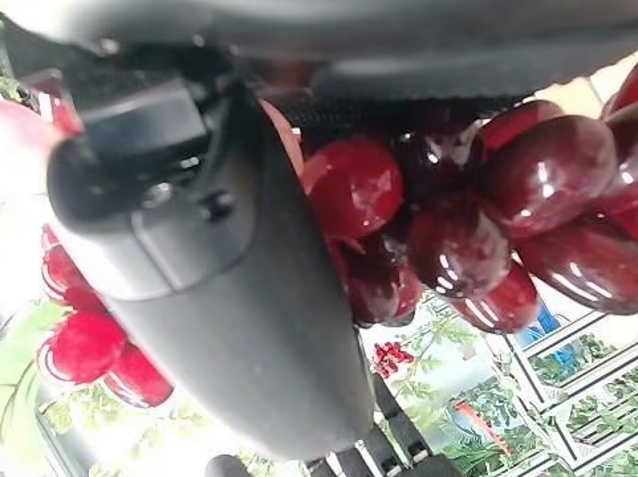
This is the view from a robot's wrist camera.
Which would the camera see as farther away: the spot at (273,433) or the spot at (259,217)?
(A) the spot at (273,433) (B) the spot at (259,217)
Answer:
(A) the spot at (273,433)
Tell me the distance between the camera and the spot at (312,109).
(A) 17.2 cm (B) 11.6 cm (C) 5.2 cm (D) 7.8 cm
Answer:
(D) 7.8 cm
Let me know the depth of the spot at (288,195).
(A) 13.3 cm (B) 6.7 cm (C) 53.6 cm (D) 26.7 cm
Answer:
(B) 6.7 cm
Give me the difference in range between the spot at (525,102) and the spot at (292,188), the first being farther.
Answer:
2.9 cm
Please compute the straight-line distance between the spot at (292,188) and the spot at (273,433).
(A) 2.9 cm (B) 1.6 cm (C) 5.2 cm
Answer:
(C) 5.2 cm
